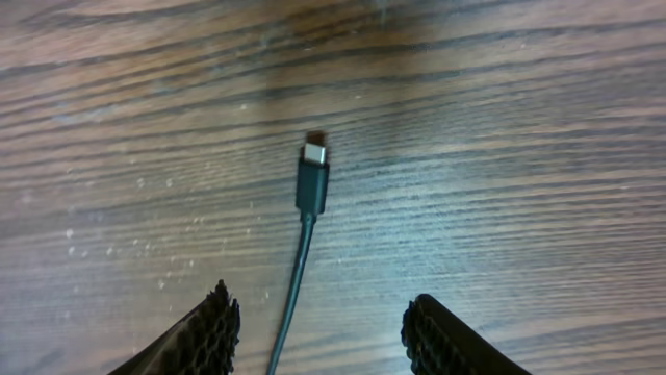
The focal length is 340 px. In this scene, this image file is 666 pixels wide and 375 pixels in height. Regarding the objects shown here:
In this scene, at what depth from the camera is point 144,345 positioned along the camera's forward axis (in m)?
0.195

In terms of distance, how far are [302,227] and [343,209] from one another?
0.019 m

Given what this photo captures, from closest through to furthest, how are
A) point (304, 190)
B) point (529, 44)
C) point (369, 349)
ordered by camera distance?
point (529, 44), point (304, 190), point (369, 349)

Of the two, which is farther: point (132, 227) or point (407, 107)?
point (132, 227)

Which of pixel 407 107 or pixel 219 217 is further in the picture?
pixel 219 217

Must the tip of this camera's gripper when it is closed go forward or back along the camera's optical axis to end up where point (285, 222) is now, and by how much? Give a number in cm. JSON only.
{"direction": "forward", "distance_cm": 4.9}

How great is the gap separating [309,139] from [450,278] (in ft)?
0.287

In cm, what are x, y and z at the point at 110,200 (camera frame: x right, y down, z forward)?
(-9.7, 0.6, 14.8)

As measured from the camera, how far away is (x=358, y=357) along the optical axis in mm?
180

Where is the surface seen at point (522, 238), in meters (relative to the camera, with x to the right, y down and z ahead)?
(0.078, 0.021, 0.136)

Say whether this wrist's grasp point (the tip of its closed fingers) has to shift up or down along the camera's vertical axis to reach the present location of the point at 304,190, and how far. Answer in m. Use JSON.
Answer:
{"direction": "up", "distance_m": 0.033}

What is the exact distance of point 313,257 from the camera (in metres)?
0.151

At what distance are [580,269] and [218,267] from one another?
0.522ft

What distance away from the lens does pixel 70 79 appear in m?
0.124

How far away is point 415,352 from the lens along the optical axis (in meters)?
0.092

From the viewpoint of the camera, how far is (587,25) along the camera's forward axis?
0.100m

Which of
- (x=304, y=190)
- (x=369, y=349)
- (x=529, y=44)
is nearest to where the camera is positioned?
(x=529, y=44)

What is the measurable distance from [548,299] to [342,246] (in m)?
0.095

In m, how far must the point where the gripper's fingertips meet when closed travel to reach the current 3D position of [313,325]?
0.085

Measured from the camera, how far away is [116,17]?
4.41 inches

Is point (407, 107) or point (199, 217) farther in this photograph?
point (199, 217)

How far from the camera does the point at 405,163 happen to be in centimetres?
12.6

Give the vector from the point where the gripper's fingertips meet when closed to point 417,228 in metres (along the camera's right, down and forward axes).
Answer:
(0.036, -0.017, 0.044)

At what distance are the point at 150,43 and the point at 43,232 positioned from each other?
11.4cm

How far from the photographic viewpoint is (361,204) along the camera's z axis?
0.136 m

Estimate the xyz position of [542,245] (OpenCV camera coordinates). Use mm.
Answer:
(87, 24, 136)

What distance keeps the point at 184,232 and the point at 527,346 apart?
6.78 inches
